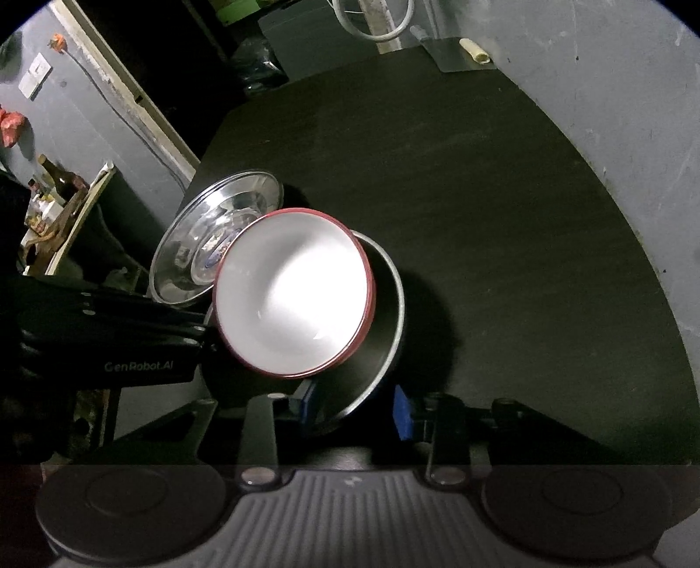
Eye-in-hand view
1. Next, the distance between the surface at column 107, row 251 and the surface at column 369, row 79. (Unit: inches)
45.6 in
2. Estimate how far from the lens the surface at column 585, row 334 is. (Unit: inches)
6.2 in
3. Looking at this photo, what's the depth of the surface at column 390, row 116 (inches)?
13.2 in
4. Depth check: is the surface at column 107, row 251 in front of the surface at column 144, row 404 from the camera's point of view?
no
5. What's the distance from my viewpoint to the surface at column 458, row 149 (inches)?
10.7 in
6. Estimate the extra distance from the camera to the surface at column 152, row 209 compared with the surface at column 369, row 79. (Unit: inches)
24.6 in
